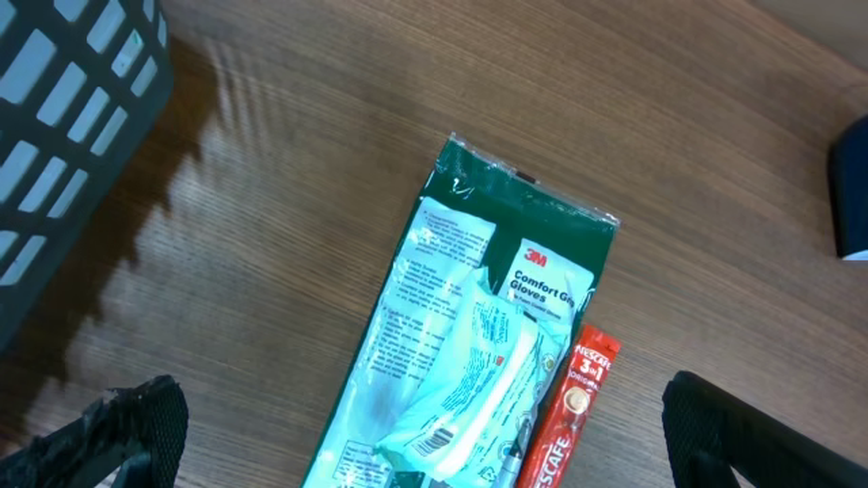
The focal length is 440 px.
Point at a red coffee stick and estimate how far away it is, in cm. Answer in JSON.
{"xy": [594, 351], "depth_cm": 30.3}
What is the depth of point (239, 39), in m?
0.294
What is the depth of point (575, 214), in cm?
30.9
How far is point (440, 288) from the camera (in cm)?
28.0
